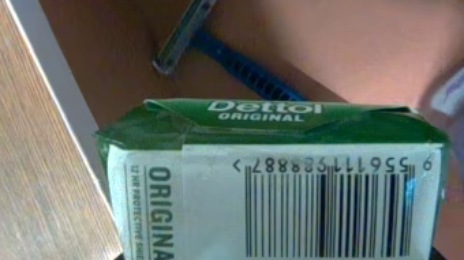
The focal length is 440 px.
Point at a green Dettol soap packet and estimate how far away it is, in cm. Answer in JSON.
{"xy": [274, 222], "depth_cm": 6.7}
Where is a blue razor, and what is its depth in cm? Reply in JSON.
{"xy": [206, 46], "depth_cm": 21.5}
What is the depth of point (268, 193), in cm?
6.6
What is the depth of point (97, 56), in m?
0.165
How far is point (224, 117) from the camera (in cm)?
7.7
